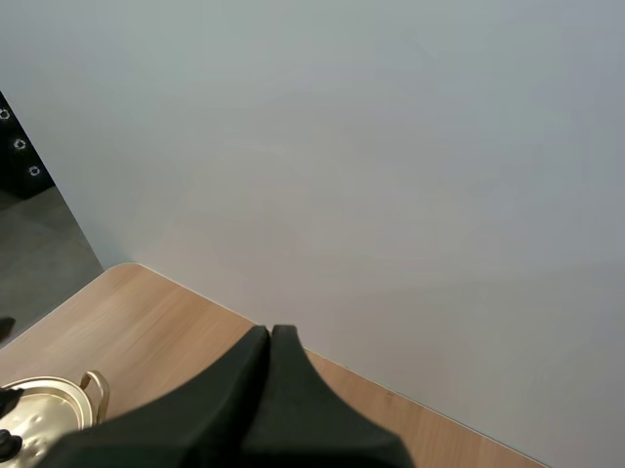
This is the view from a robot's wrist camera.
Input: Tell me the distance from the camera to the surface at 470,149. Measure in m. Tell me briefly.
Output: 0.286 m or so.
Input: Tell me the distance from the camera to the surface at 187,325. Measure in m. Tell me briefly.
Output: 0.636 m or so.
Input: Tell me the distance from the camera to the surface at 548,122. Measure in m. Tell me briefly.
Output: 0.250 m or so.
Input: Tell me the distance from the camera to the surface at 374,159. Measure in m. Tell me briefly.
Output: 0.331 m or so.
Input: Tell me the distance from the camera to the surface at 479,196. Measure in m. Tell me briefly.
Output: 0.306 m or so.
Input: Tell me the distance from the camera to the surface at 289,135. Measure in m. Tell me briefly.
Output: 0.358 m or so.
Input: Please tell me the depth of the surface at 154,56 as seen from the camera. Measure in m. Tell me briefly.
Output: 0.376 m or so.
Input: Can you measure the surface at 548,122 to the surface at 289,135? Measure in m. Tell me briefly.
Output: My estimate is 0.211 m.
